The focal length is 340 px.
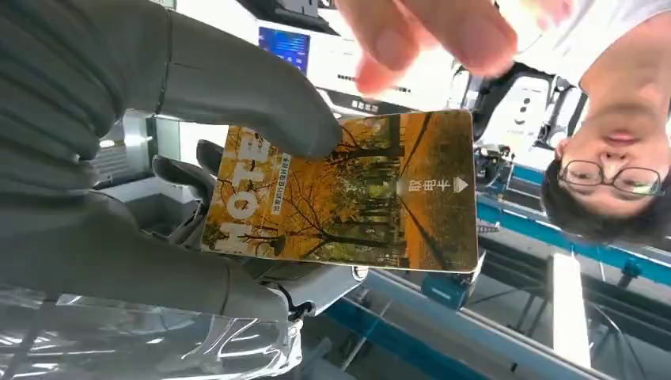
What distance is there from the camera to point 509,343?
2091mm

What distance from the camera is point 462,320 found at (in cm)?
221.3

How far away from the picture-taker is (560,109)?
68.96 inches

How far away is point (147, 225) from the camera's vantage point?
10.525 feet

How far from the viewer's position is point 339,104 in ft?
25.593

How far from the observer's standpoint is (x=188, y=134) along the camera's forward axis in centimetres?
318.5

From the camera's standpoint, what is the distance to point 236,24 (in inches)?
127.42

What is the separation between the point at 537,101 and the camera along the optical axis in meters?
1.640
